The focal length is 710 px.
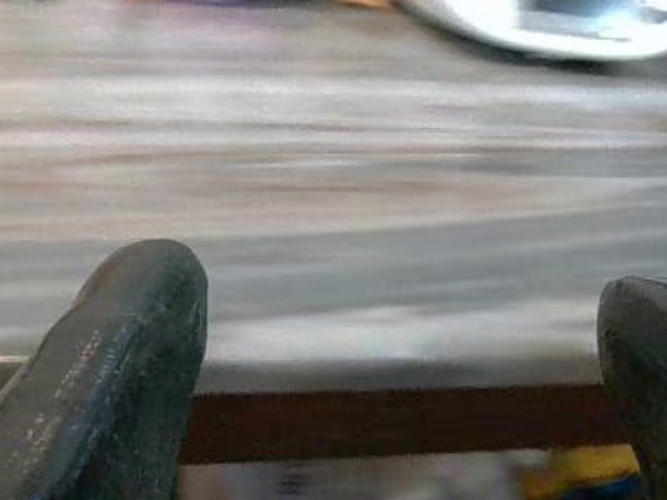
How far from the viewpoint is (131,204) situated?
0.31 metres

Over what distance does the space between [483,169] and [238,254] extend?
0.572 feet

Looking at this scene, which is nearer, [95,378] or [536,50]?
[95,378]

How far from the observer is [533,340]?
0.27 meters

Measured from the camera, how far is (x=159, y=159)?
353mm

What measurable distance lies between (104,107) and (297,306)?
0.687 ft

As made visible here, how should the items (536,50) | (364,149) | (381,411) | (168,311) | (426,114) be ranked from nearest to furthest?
(168,311)
(381,411)
(364,149)
(426,114)
(536,50)

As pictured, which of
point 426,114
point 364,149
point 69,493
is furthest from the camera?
point 426,114

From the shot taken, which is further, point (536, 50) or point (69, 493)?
point (536, 50)

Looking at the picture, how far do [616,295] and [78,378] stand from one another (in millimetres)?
73

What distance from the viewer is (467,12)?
611mm

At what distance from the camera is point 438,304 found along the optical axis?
0.910 ft

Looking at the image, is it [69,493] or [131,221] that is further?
[131,221]

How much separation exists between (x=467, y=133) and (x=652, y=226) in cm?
13.3

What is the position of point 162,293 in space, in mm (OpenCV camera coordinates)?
(-21, 5, 86)

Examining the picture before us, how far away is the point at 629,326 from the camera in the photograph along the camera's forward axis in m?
0.09

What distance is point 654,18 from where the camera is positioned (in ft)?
2.12

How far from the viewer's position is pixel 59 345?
0.239 feet

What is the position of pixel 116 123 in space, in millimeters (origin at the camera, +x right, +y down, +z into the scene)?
(-118, -69, 385)

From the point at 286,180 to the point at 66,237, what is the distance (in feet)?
0.37

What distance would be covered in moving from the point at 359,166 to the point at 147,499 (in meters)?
0.31

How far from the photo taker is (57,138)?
1.182 feet

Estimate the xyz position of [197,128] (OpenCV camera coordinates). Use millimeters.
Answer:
(-76, -68, 396)
